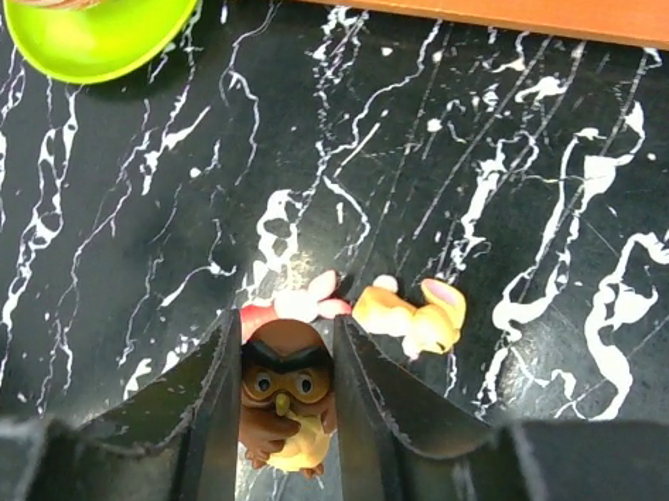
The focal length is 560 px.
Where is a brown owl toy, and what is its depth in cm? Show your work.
Pixel: (287, 415)
Opposite edges: (286, 471), (291, 319)
Apparent span = sqrt((291 - 286)^2 + (471 - 319)^2) = 152 px
Actual span: about 4.0 cm
Depth = focal length * actual span / apparent span = 560 * 4.0 / 152 = 14.7 cm
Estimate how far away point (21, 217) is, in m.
0.360
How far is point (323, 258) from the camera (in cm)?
29.3
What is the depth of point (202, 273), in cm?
31.5
